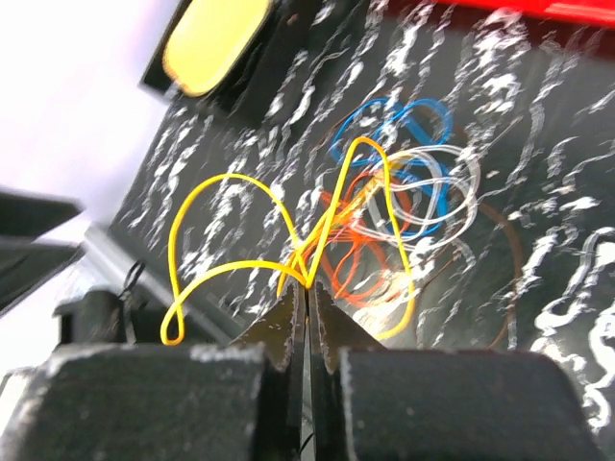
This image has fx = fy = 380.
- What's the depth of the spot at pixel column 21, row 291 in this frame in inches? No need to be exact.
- In camera coordinates, the spot at pixel column 21, row 291 has a depth of 11 inches.
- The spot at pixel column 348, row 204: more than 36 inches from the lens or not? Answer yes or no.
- No.
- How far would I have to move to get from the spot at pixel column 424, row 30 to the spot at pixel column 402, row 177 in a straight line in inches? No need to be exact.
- The segment joining the spot at pixel column 424, row 30 and the spot at pixel column 402, row 177 has a length of 7 inches.
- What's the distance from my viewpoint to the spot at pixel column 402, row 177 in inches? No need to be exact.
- In camera coordinates, the spot at pixel column 402, row 177 has a depth of 17 inches.
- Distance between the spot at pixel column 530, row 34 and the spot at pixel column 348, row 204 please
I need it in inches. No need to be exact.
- A string stretched from the spot at pixel column 530, row 34 to the spot at pixel column 348, row 204 would measure 10 inches.
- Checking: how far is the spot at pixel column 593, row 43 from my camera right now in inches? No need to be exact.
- From the lens, the spot at pixel column 593, row 43 is about 14 inches away.
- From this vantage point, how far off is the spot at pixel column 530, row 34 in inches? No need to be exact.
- The spot at pixel column 530, row 34 is at a depth of 15 inches.
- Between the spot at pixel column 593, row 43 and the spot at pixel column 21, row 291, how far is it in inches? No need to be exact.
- The straight-line distance between the spot at pixel column 21, row 291 and the spot at pixel column 593, row 43 is 21 inches.
